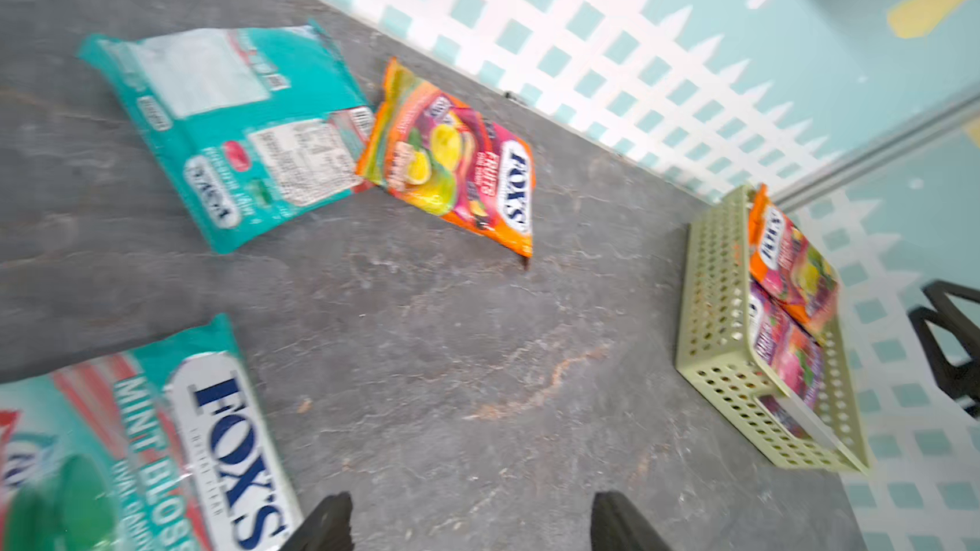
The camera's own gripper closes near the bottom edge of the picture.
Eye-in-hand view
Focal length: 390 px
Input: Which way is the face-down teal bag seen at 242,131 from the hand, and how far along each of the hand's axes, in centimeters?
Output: left 13.8 cm; up 6.7 cm; forward 19.4 cm
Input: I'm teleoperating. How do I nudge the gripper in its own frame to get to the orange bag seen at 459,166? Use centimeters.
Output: left 0.6 cm; up 3.2 cm; forward 28.6 cm
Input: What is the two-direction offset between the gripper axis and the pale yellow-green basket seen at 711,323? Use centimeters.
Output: right 26.5 cm; down 12.3 cm
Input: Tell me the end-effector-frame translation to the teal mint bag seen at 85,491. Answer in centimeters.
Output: left 15.3 cm; down 4.7 cm; forward 4.4 cm
